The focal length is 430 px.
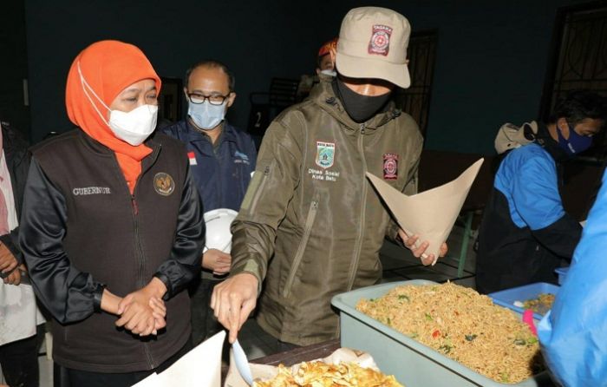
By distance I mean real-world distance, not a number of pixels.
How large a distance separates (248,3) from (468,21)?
4274 millimetres

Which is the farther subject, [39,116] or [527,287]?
[39,116]

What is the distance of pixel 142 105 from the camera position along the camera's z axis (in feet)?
4.80

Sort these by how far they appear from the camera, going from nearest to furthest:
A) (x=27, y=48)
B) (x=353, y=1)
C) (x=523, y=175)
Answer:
(x=523, y=175), (x=27, y=48), (x=353, y=1)

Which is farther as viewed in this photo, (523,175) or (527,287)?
(523,175)

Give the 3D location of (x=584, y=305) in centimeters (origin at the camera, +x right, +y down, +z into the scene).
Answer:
(32, 13, 48)

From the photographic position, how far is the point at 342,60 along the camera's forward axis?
127 centimetres

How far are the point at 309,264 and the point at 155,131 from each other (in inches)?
31.3

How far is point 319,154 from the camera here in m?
1.38

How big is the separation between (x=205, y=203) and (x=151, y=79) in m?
0.81

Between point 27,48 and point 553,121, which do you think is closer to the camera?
point 553,121

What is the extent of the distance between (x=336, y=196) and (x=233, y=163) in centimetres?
101

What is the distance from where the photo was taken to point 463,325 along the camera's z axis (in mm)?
1036

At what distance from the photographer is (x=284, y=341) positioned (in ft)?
4.66

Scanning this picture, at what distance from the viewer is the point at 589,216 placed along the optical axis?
52cm

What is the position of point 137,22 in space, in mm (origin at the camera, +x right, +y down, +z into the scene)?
(-2816, -2889, 7266)

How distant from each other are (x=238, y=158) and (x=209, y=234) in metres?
0.50

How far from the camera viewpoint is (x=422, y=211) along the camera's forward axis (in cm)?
128

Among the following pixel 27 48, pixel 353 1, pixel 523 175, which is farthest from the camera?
pixel 353 1

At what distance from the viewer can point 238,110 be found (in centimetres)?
878

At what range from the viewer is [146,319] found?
1.34 meters

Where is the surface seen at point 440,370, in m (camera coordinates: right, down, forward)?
(0.28, 0.36, 0.88)

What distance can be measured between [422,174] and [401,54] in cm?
605
